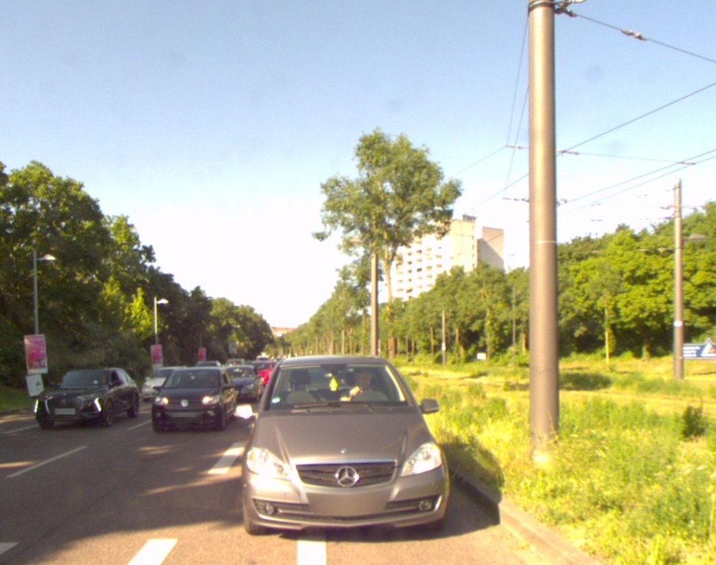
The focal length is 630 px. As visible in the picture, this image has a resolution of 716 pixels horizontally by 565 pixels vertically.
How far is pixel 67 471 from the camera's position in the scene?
29.4 ft

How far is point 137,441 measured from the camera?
1253 centimetres

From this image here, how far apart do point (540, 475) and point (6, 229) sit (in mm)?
27370

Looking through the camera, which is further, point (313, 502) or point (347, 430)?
point (347, 430)

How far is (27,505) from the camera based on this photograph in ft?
22.6

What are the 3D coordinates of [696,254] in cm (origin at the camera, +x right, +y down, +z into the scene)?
(2507, -172, 5231)

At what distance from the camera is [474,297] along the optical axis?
54412mm

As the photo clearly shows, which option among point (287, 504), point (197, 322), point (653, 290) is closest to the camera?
point (287, 504)

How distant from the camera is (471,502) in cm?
646

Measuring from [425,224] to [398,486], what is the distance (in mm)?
14205

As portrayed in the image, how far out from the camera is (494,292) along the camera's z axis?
54223 mm

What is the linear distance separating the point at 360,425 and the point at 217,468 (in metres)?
4.59

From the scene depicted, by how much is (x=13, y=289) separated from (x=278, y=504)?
99.5 ft

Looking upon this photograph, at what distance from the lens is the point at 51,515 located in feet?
21.0

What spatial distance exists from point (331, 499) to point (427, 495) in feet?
2.54

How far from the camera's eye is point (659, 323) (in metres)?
50.9

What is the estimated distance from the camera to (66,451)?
11.3 meters

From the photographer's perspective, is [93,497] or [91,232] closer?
[93,497]

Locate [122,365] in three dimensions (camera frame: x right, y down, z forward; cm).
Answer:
(-1735, 594, 4343)

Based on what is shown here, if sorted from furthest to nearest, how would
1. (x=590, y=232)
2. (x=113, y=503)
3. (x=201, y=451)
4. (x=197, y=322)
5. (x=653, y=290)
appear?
(x=590, y=232), (x=197, y=322), (x=653, y=290), (x=201, y=451), (x=113, y=503)

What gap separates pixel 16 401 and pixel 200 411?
13.8m

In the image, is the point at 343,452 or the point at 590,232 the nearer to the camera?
the point at 343,452

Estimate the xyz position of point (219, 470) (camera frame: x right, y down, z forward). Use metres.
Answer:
(-2.17, 2.86, 9.12)
